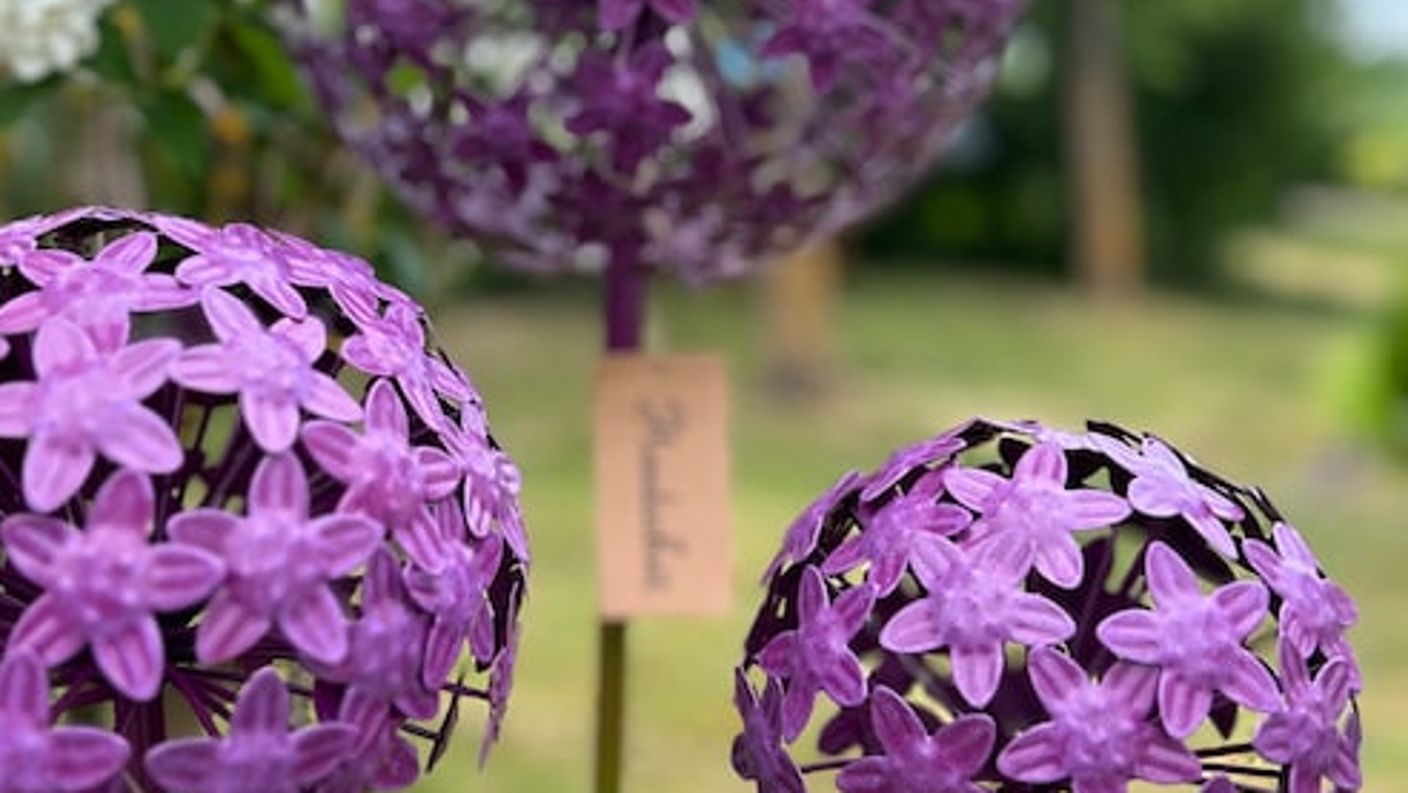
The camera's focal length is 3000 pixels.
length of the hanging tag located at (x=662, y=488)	77 mm
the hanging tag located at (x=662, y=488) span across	38 mm
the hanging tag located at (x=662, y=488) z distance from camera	891 mm
